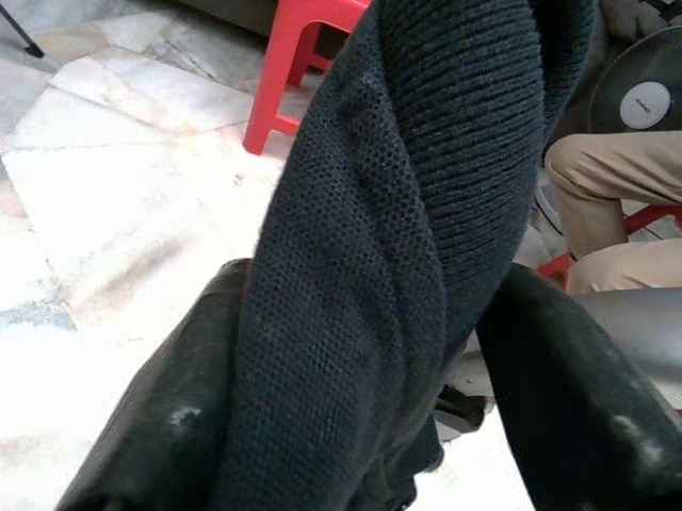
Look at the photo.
[request] If I drew a straight line from the point at (152, 132) to the point at (152, 282), how long would it be?
A. 20.5 cm
B. 76.7 cm
C. 39.7 cm
D. 10.6 cm
[reply] C
[request] If I drew a straight line from the point at (185, 130) to the point at (492, 103), how long would it be?
A. 265.7 cm
B. 413.5 cm
C. 109.7 cm
D. 170.8 cm
[reply] C
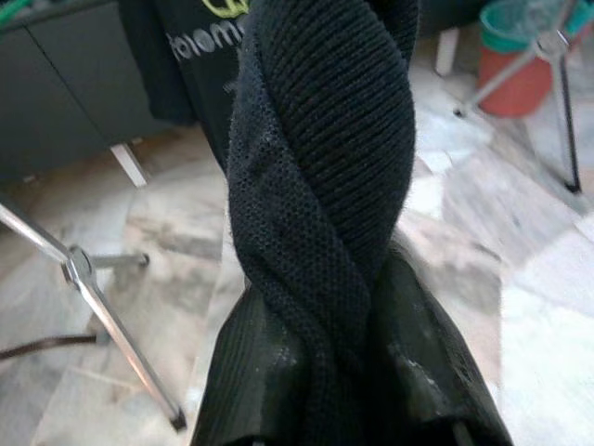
[request] If I drew a straight line from the point at (215, 25) to the point at (96, 412), how long would it be?
A. 74.5 cm
B. 40.2 cm
[reply] A
[request] If I drew a straight line from the point at (99, 76) to the point at (134, 417), how long would it be?
A. 70.5 cm
B. 34.6 cm
[reply] A
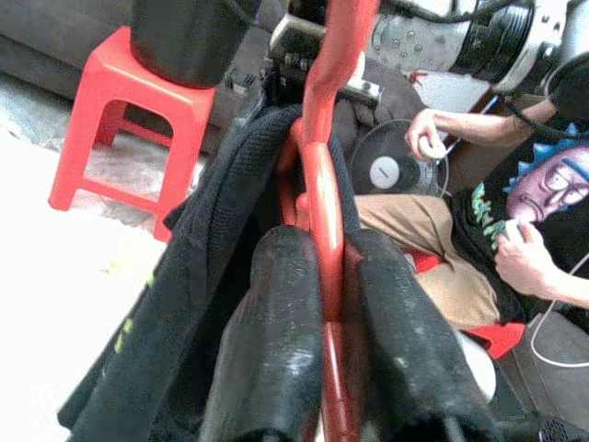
[request] If I drew a straight line from the point at (151, 231) to the point at (403, 273), how long would it be?
A. 230.2 cm
B. 108.5 cm
[reply] B
[request] If I drew a straight line from the point at (167, 86) to the point at (229, 218), how long would it be?
A. 83.9 cm
B. 163.5 cm
[reply] A
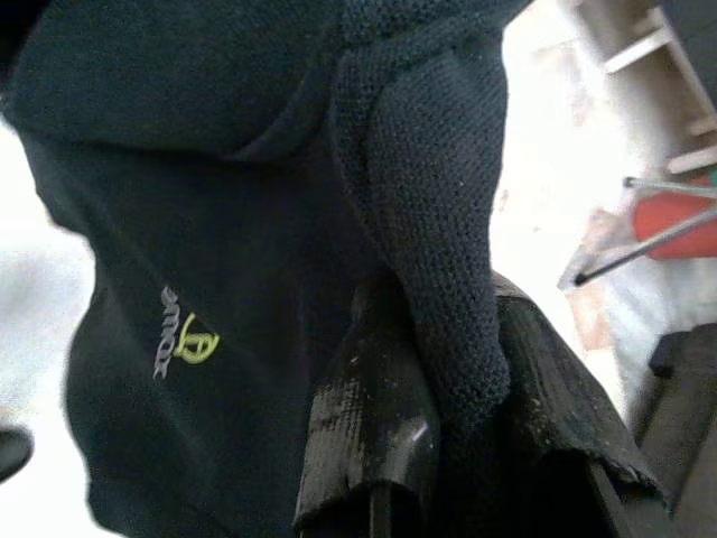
[request] If I drew a straight line from the point at (622, 504) to the point at (398, 177), how long would it be?
A. 4.9 cm
B. 2.2 cm
[reply] A
[request] If I drew a straight line from the point at (8, 240) to the point at (170, 387), how long would it be?
A. 84.7 cm
B. 55.2 cm
[reply] B
